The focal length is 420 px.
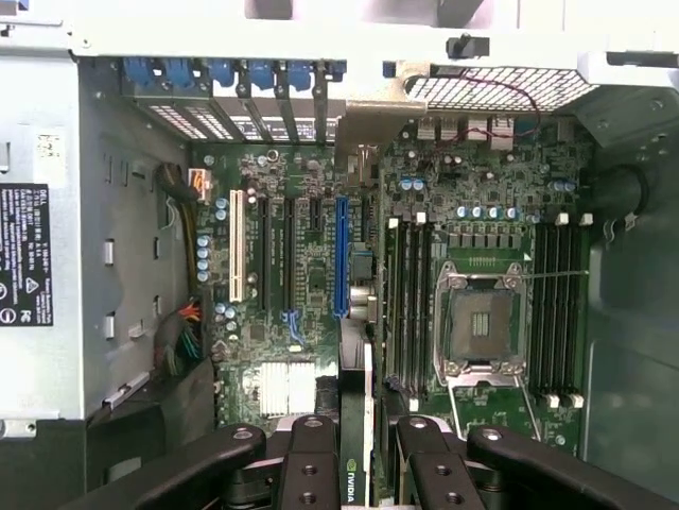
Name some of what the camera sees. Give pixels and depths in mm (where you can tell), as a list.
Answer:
- motherboard (317, 277): 336 mm
- processor socket (484, 325): 342 mm
- gpu (352, 482)

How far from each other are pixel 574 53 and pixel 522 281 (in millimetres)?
196

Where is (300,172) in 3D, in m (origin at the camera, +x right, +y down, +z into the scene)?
(-0.030, -0.069, 0.333)

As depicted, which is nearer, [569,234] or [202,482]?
[202,482]

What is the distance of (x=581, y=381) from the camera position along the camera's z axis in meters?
0.35

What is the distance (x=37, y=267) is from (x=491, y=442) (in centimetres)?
19.7

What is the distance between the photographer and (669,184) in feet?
0.87

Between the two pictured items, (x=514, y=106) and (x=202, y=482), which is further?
(x=514, y=106)

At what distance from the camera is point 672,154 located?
26.3 centimetres

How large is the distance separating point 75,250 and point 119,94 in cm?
8.8

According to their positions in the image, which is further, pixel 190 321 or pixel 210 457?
pixel 190 321

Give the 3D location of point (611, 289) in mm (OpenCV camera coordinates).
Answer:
(212, 23, 321)

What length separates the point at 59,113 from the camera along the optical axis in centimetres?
18.3

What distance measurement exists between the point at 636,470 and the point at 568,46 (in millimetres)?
288

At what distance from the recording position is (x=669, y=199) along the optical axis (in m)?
0.27

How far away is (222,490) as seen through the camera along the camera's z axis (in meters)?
0.09

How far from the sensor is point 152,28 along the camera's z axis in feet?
0.58

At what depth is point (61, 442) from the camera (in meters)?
0.19
